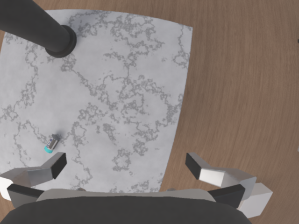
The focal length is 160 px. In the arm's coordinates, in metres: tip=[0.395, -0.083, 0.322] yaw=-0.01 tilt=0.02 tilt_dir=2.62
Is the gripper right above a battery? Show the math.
Battery: at (51, 144)
Where the gripper would land: (128, 109)
Offset right in the image ≈ -0.202 m
Offset up in the image ≈ -0.090 m
Image right, in the arm's axes = (cos(yaw), sin(yaw)) = (cos(-0.01), sin(-0.01)) = (1.000, -0.010)
Image up, in the arm's axes = (-sin(yaw), cos(yaw)) = (0.010, 1.000)
Move = offset right × image right + offset up × image up = -0.202 × (1.000, -0.010) + (-0.090) × (0.010, 1.000) = (-0.203, -0.088) m
Goal = tip + move = (0.395, -0.083) + (-0.203, -0.088) = (0.192, -0.171) m
Length of the move = √((-0.203)² + (-0.088)²) = 0.221 m
Lined up (within 0.02 m)? 0.221 ≥ 0.02, so no
